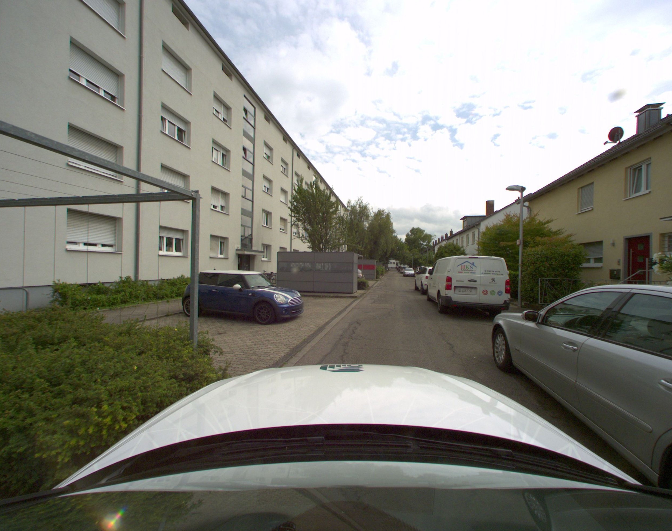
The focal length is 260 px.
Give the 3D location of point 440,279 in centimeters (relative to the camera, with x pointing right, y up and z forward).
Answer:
(347, -45, 864)

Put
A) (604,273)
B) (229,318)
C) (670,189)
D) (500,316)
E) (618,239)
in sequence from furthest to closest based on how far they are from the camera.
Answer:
(604,273) > (618,239) > (670,189) > (229,318) > (500,316)

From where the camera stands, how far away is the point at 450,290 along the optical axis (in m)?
7.89

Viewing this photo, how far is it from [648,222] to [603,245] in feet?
6.90

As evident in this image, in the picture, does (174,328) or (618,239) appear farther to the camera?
(618,239)

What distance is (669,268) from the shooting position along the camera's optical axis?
4.62 meters

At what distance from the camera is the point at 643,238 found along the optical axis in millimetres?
9277

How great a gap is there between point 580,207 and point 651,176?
3.73 metres

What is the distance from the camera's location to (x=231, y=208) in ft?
56.5

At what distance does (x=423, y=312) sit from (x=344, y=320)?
9.65ft

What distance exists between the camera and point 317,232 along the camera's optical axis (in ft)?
62.3

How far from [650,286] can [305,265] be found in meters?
13.6

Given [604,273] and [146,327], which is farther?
[604,273]

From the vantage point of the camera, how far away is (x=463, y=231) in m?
32.8

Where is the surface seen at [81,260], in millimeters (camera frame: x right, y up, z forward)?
(-8758, 178, 9051)

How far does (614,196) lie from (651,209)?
5.92 ft

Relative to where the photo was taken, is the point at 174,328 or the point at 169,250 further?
the point at 169,250

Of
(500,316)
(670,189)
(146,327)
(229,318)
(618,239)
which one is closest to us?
(146,327)

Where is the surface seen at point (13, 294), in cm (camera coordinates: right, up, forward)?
(-918, -82, 750)

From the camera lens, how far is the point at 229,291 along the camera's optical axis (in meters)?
7.55

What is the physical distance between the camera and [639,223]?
931 centimetres

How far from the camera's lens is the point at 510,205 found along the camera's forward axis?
1032 inches

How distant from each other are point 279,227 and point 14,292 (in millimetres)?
17737
